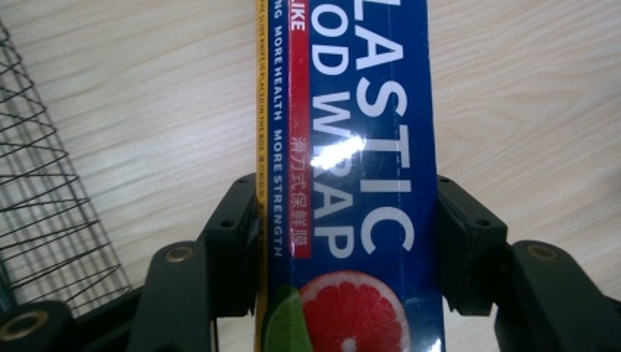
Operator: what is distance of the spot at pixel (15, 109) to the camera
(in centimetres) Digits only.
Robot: 19.6
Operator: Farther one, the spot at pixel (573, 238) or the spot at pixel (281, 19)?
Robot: spot at pixel (573, 238)
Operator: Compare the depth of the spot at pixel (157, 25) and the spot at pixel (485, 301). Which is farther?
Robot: spot at pixel (157, 25)
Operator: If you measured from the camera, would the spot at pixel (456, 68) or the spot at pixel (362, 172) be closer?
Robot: spot at pixel (362, 172)
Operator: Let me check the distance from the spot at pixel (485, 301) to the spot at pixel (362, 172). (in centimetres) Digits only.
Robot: 4.3
